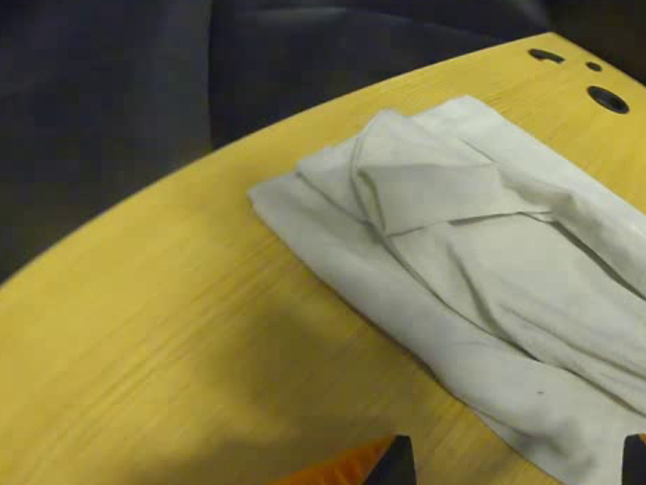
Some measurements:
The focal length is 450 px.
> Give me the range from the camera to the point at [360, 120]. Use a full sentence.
The distance between the camera and the point at [360, 120] comes out to 0.284 m.
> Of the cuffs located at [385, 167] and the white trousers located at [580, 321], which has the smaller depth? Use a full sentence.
Measured from the camera, the closer of the cuffs located at [385, 167] and the white trousers located at [580, 321] is the white trousers.
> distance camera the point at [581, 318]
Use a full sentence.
The distance from the camera to the point at [581, 318] is 0.186 m.
